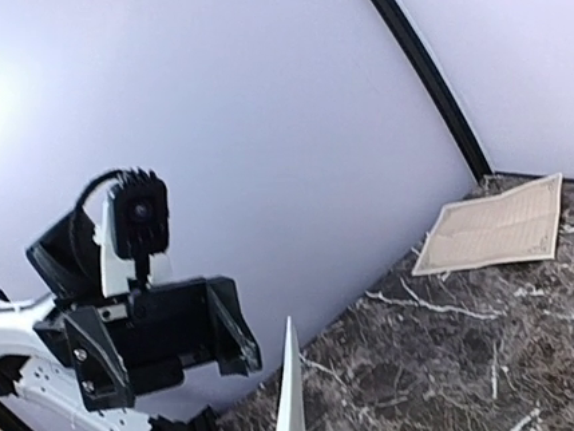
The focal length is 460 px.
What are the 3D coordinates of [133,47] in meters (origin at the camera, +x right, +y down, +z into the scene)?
(-0.242, -0.268, 0.669)

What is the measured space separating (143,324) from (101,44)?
534 mm

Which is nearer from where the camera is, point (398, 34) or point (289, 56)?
point (289, 56)

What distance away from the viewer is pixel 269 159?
76.8 cm

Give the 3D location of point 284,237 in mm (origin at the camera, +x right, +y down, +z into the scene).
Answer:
(-5, 38, 792)

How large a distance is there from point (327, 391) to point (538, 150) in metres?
0.553

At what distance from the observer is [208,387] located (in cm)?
77.7

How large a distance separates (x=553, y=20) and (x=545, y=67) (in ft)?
0.290

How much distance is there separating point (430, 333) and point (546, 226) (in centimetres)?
24.5

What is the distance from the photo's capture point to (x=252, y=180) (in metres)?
0.762

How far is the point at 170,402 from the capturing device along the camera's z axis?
0.758 meters

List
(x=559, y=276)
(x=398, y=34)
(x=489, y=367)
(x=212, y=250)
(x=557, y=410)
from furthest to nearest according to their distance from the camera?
(x=398, y=34) → (x=212, y=250) → (x=559, y=276) → (x=489, y=367) → (x=557, y=410)

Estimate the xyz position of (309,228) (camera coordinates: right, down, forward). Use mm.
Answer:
(40, 22, 806)

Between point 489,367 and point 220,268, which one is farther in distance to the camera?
point 220,268

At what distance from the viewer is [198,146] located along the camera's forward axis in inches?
28.57

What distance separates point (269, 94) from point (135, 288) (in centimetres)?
52.7

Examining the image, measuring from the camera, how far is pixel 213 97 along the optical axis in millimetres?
724

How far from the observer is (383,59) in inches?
32.40

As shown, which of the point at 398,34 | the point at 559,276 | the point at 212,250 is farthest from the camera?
the point at 398,34

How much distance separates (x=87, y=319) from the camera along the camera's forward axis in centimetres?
24.4

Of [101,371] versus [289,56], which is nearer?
[101,371]

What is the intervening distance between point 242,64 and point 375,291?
447 mm

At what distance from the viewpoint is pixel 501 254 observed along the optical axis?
643 millimetres
